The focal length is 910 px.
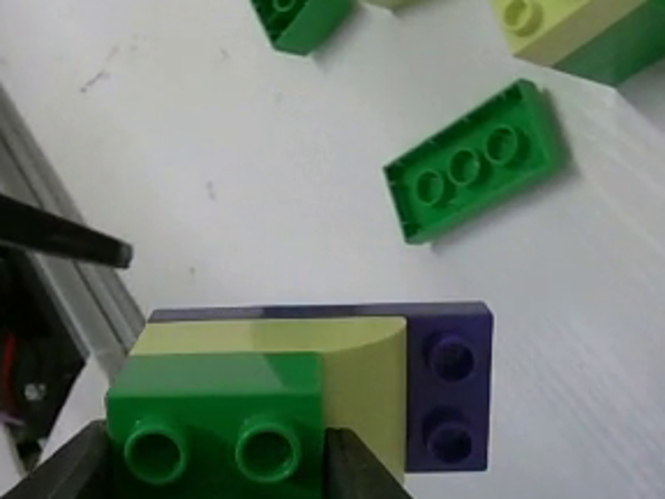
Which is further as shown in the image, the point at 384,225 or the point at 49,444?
the point at 49,444

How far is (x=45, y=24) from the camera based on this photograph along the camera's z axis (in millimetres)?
549

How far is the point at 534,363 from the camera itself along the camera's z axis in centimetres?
31.0

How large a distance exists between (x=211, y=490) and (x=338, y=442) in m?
0.020

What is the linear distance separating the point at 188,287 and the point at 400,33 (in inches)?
6.52

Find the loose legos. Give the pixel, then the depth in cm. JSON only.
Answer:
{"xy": [474, 160], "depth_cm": 32.1}

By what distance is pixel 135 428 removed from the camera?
0.411 ft

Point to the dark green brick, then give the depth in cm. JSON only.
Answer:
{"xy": [218, 465], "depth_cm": 12.7}

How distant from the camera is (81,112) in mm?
518

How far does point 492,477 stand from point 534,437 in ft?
0.074

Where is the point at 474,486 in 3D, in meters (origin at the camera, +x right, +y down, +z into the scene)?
(0.051, 0.085, 0.325)

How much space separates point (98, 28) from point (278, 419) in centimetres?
42.6

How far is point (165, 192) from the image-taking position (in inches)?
18.05

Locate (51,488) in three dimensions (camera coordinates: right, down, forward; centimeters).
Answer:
(-3.4, 2.9, 10.4)

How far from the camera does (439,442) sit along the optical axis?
0.168 m

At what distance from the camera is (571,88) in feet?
1.001

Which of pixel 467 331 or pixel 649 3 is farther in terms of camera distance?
pixel 649 3

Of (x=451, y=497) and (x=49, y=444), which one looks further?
(x=49, y=444)

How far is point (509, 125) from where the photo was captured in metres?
0.308
